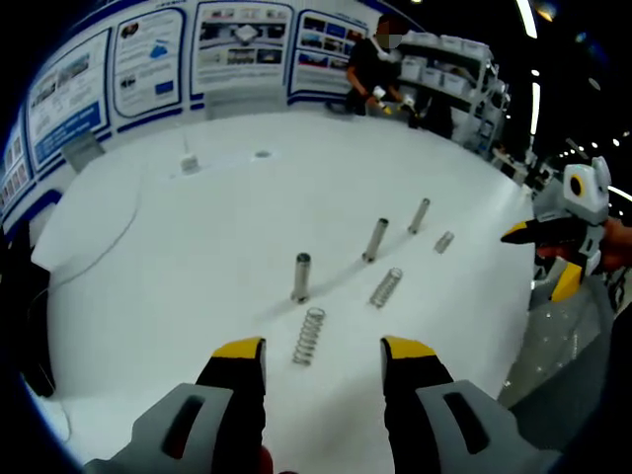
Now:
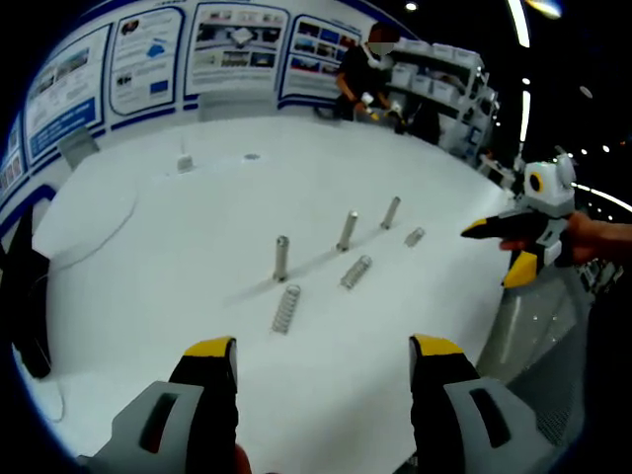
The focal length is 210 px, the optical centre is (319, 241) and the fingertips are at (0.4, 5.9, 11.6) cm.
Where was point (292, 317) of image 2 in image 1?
[315, 345]
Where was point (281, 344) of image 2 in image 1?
[303, 378]
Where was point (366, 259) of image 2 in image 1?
[397, 271]
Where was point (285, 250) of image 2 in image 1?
[306, 268]
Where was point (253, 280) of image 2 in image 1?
[270, 300]
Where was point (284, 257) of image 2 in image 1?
[305, 276]
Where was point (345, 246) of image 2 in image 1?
[372, 256]
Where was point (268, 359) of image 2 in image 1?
[289, 396]
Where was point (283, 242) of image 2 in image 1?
[304, 260]
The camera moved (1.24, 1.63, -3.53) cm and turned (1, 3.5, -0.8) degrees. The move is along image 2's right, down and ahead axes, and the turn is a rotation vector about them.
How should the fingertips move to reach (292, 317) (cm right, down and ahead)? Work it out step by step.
In image 1: (315, 345)
Lens distortion: too large to triangulate
Depth: about 19.8 cm
Right of the camera: about -2.7 cm
Down from the camera: about 7.5 cm
Offset = (right, down, depth) - fingertips = (-2.7, 7.5, 19.8) - (0.4, 5.9, 11.6) = (-3.1, 1.6, 8.2) cm
Between the fingers? no
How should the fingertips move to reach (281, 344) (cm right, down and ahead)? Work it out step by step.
In image 1: (303, 378)
Lens distortion: too large to triangulate
Depth: about 17.5 cm
Right of the camera: about -3.4 cm
Down from the camera: about 9.5 cm
Offset = (right, down, depth) - fingertips = (-3.4, 9.5, 17.5) - (0.4, 5.9, 11.6) = (-3.8, 3.6, 5.9) cm
Between the fingers? no
